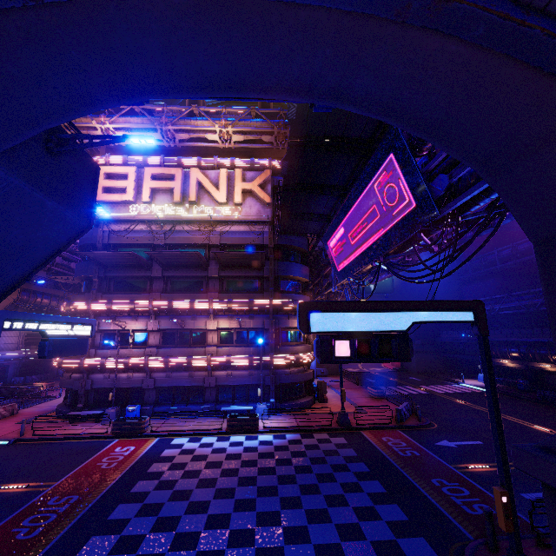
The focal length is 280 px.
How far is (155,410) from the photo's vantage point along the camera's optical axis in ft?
74.2

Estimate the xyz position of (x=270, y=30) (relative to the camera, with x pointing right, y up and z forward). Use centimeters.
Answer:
(-14, 463, 520)

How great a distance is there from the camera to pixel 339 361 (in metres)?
7.37

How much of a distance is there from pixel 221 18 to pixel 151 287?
76.6ft

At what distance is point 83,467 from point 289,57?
1959 cm

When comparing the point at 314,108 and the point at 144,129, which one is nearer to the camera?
the point at 314,108

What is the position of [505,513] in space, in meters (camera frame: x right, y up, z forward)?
(5.61, -5.83, 6.87)

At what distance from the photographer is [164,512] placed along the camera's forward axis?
1060 centimetres

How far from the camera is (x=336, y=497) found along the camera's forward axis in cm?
1141

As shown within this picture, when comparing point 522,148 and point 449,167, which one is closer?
point 522,148

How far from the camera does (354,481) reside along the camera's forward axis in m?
12.6

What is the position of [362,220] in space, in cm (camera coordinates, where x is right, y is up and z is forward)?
(503, 343, 1652)

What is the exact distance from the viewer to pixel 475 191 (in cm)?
885

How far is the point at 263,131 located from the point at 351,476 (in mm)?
25973

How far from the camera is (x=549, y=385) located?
95.6ft

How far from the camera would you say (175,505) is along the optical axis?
1103 cm

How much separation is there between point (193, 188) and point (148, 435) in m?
19.6

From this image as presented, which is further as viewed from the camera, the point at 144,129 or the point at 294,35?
the point at 144,129

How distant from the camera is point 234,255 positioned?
2233 cm

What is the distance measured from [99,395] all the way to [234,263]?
15.7 m

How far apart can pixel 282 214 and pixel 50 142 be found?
593 inches

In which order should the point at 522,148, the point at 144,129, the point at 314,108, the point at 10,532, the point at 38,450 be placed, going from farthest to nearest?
the point at 144,129 → the point at 38,450 → the point at 10,532 → the point at 314,108 → the point at 522,148

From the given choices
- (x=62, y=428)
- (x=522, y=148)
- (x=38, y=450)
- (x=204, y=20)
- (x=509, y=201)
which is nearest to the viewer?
(x=204, y=20)
